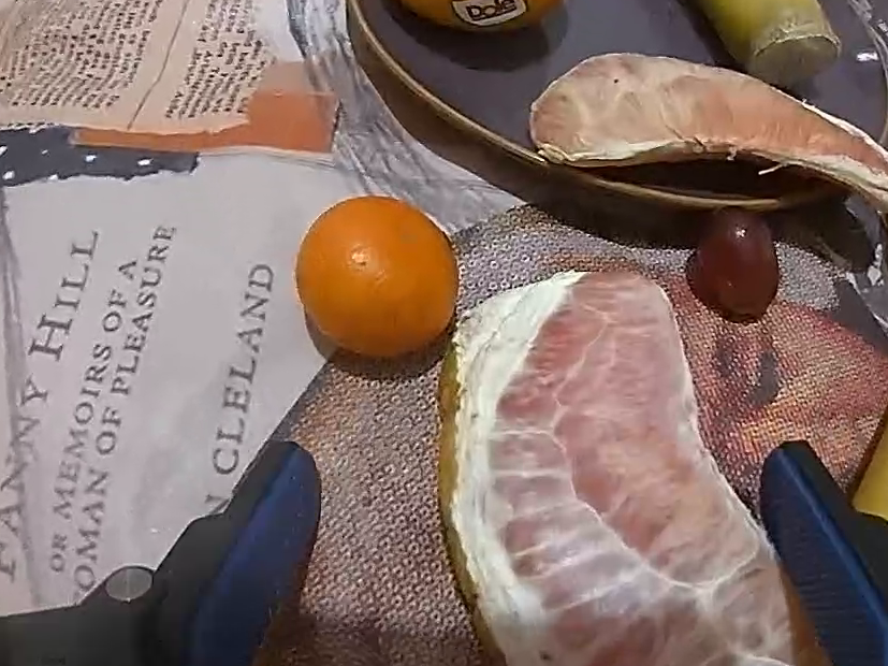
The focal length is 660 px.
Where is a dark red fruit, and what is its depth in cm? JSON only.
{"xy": [734, 265], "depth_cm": 15.5}
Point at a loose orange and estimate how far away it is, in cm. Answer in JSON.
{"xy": [377, 276], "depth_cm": 12.5}
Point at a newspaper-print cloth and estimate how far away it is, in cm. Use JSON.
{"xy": [4, 228], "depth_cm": 12.8}
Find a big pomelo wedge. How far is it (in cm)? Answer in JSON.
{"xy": [627, 550], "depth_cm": 9.1}
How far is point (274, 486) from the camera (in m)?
0.093
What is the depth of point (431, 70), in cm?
18.0
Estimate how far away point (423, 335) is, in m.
0.132
